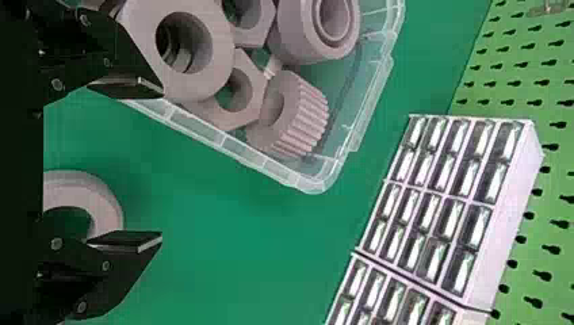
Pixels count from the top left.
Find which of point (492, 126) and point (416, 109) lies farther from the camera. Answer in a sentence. Of point (492, 126) and point (416, 109), the one farther from the camera is point (416, 109).
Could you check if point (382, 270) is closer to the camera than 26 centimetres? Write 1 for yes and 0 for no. 0
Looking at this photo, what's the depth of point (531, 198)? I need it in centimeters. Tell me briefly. The camera depth at point (531, 198) is 57.1 centimetres.
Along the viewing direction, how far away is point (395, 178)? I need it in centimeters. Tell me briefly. Point (395, 178) is at a depth of 62.3 centimetres.
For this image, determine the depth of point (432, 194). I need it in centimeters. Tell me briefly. Point (432, 194) has a depth from the camera of 55.4 centimetres.
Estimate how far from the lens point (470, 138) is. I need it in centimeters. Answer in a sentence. From the viewpoint of this photo, point (470, 138) is 54.4 centimetres away.
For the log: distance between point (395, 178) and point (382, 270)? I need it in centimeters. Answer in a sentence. In the real scene, point (395, 178) and point (382, 270) are separated by 19.2 centimetres, point to point.
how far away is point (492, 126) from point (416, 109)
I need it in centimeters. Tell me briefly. Straight-line distance, point (416, 109) to point (492, 126): 17.7 centimetres.
